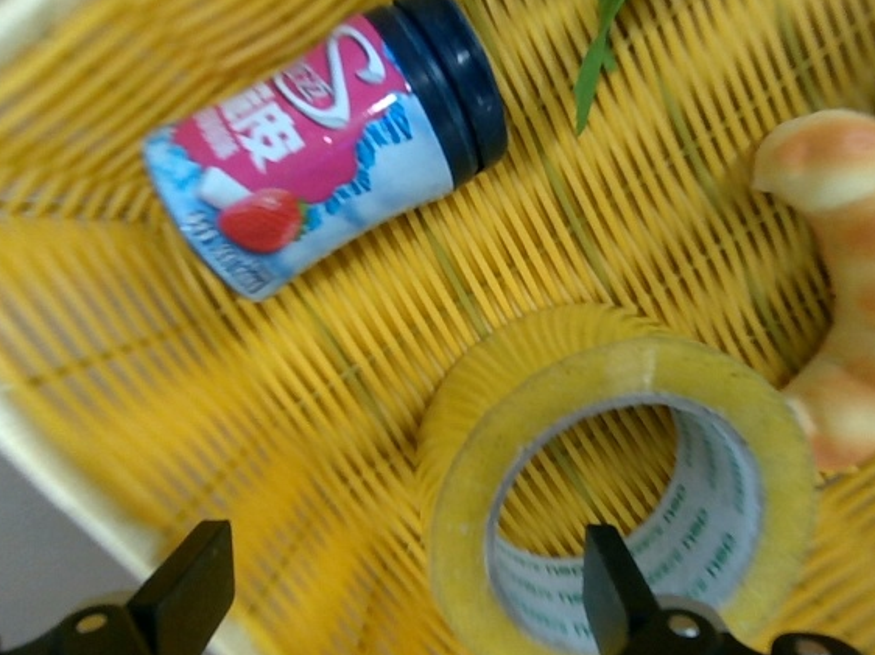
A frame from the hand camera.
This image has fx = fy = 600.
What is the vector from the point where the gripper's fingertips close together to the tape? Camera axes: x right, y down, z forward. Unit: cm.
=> (7.2, 1.0, 5.6)
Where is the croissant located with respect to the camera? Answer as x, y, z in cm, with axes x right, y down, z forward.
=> (12.7, -1.5, 18.6)
